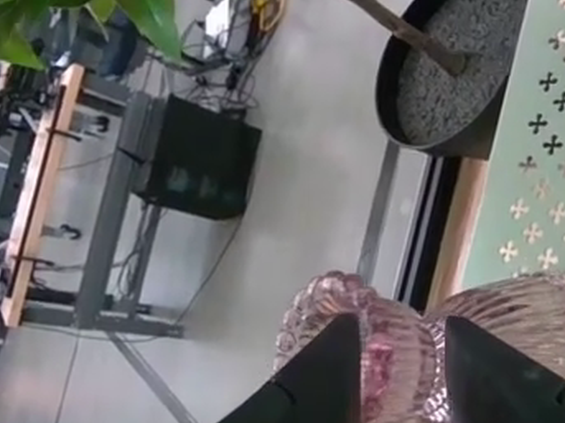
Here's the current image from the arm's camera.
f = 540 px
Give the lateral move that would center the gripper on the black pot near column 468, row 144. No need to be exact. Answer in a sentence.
The left-right offset of the black pot near column 468, row 144 with respect to the end effector is 0.06 m to the right.

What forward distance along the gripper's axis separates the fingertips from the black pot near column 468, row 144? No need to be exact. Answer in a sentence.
In the gripper's forward direction, the gap from the tips to the black pot near column 468, row 144 measures 0.22 m.

